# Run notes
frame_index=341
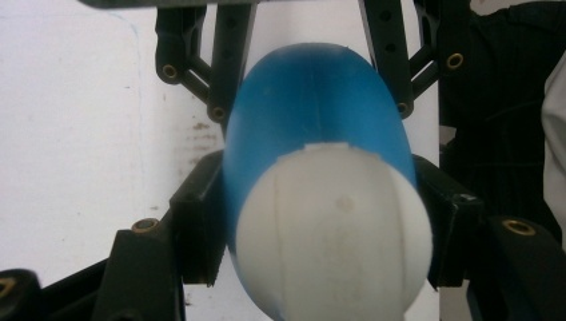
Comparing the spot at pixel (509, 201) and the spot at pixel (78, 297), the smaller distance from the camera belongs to the spot at pixel (78, 297).
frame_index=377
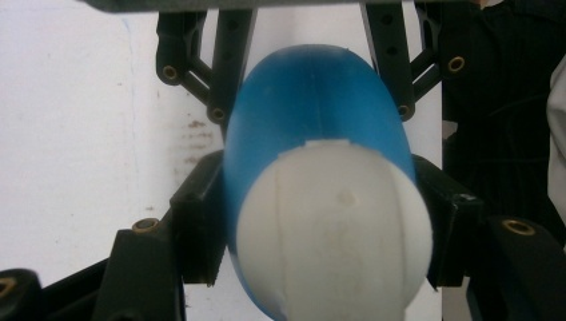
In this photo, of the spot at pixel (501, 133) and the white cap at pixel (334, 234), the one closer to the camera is the white cap at pixel (334, 234).
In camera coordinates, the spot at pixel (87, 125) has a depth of 28.5 cm.
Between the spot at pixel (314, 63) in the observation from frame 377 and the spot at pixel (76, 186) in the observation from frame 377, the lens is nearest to the spot at pixel (314, 63) in the observation from frame 377.
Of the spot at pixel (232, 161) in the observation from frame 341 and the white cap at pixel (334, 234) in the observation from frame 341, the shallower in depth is the white cap at pixel (334, 234) in the observation from frame 341.
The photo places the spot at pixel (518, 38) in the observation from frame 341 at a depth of 38.2 cm.
